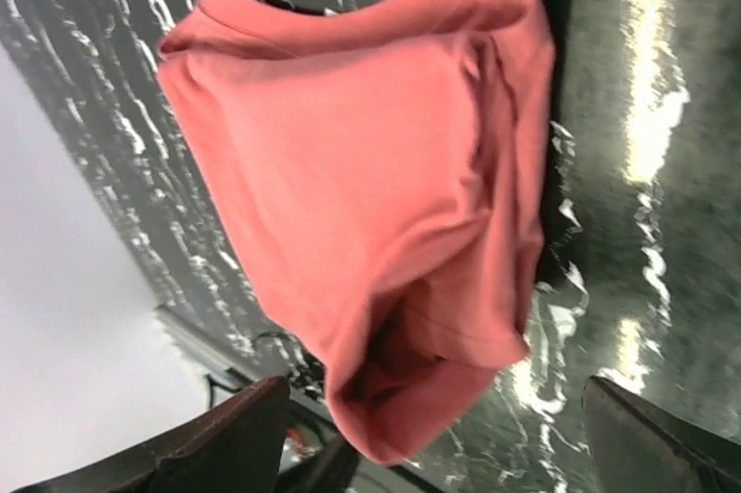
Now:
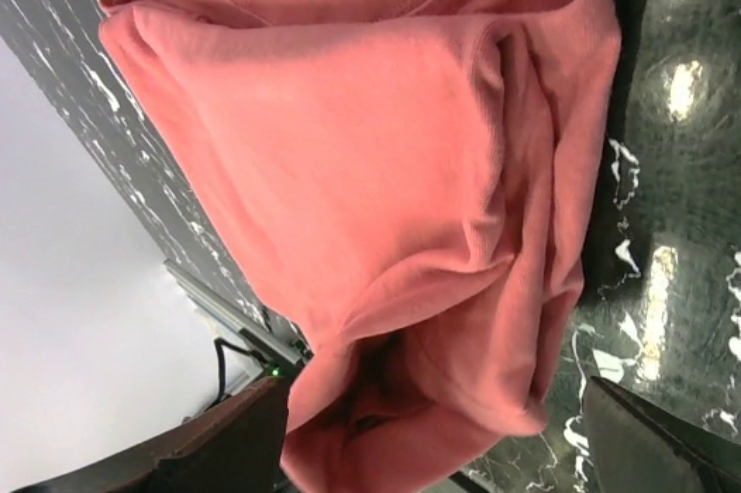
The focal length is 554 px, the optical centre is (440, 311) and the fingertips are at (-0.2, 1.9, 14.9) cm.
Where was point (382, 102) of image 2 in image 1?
[396, 97]
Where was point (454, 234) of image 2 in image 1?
[445, 203]
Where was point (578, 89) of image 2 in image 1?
[528, 81]
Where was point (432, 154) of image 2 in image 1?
[429, 139]
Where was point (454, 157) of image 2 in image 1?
[446, 138]
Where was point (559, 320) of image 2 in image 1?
[527, 269]
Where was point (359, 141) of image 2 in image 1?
[376, 132]
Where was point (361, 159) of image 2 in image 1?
[375, 147]
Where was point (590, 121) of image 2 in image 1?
[538, 104]
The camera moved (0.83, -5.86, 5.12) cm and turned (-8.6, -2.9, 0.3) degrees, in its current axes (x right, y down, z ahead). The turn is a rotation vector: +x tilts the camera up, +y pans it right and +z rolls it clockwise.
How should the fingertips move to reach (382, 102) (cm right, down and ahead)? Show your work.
Match in image 1: (396, 97)
Lens distortion: small
With the camera's turn undone = (396, 97) rotated by (8.6, 2.9, -0.3) degrees = (421, -4)
Parallax in y = -4 - 102 = -106 px
Pixels from centre = -4 - 311 = -315 px
Depth = (focal length * move down - pixels from centre * move ahead) / parallax = (554 * (-5.86) - (-315) * 5.12) / (-106) = (-3246.44 - (-1612.8)) / (-106) = -1633.64 / (-106) = 15.4 cm
Right of the camera = (x - centre x) * depth / focal length = (382 - 440) * 15.4 / 554 = -1.6 cm
Down from the camera = (y - centre y) * depth / focal length = (102 - 311) * 15.4 / 554 = -5.8 cm
From the fingertips = (right, down, depth) - fingertips = (-1.6, -5.8, 15.4) - (-0.2, 1.9, 14.9) = (-1.4, -7.7, 0.5) cm
Would the fingertips close on that exact spot? no
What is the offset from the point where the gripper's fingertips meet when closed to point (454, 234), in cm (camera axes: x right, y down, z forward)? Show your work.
Match in image 1: (445, 203)
Lens distortion: small
With the camera's turn undone = (445, 203) rotated by (8.6, 2.9, -0.3) degrees = (473, 113)
Parallax in y = 113 - 234 = -121 px
Pixels from centre = 113 - 311 = -198 px
Depth = (focal length * move down - pixels from centre * move ahead) / parallax = (554 * (-5.86) - (-198) * 5.12) / (-121) = (-3246.44 - (-1013.76)) / (-121) = -2232.68 / (-121) = 18.5 cm
Right of the camera = (x - centre x) * depth / focal length = (454 - 440) * 18.5 / 554 = 0.5 cm
Down from the camera = (y - centre y) * depth / focal length = (234 - 311) * 18.5 / 554 = -2.6 cm
From the fingertips = (right, down, depth) - fingertips = (0.5, -2.6, 18.5) - (-0.2, 1.9, 14.9) = (0.7, -4.5, 3.6) cm
Would the fingertips close on that exact spot? no
